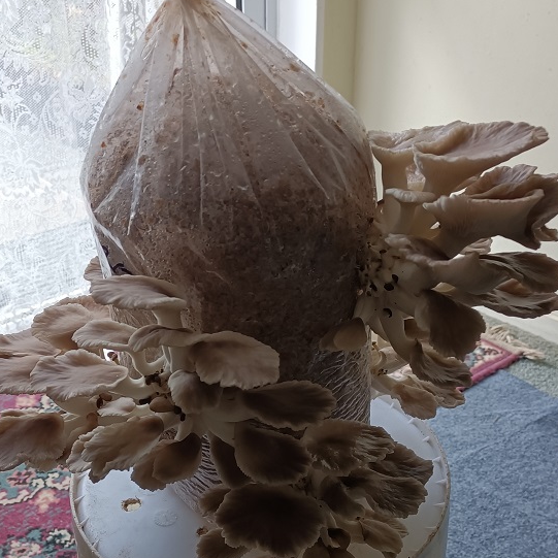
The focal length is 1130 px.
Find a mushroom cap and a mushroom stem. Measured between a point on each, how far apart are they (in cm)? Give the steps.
Mushroom cap: at (472, 152), depth ≈ 75.4 cm
Mushroom stem: at (135, 388), depth ≈ 75.1 cm
Gap across the image ≈ 27.6 cm
Depth gap = 75.4 - 75.1 = 0.3 cm
Total distance = √(gap across the image² + depth gap²) = √(27.6² + 0.3²) = 27.6 cm
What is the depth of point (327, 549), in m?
0.758
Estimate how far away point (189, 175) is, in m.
0.762
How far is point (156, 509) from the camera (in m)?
0.905
